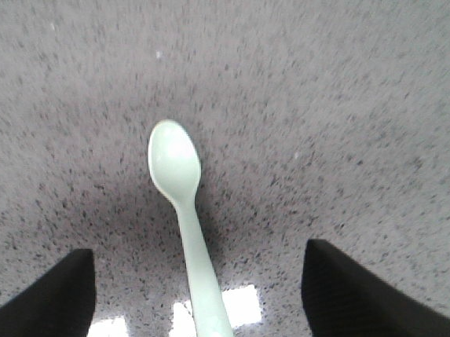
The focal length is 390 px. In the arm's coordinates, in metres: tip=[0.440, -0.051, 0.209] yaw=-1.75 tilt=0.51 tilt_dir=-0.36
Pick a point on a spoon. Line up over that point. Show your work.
Spoon: at (173, 159)
Spot straight below the gripper: (171, 243)
Error right in the image ≈ -0.001 m
Error up in the image ≈ 0.056 m
Image right, in the arm's axes = (cos(yaw), sin(yaw)) = (cos(-1.75), sin(-1.75)) = (-0.178, -0.984)
Image up, in the arm's axes = (-sin(yaw), cos(yaw)) = (0.984, -0.178)
Move = error right * image right + error up * image up = -0.001 * (-0.178, -0.984) + 0.056 * (0.984, -0.178) = (0.055, -0.009) m
New position = tip + move = (0.440, -0.051) + (0.055, -0.009) = (0.495, -0.060) m
Length of the move = sqrt(0.055^2 + (-0.009)^2) = 0.056 m
Lined up before the move (within 0.02 m)? 0.056 >= 0.02, so no
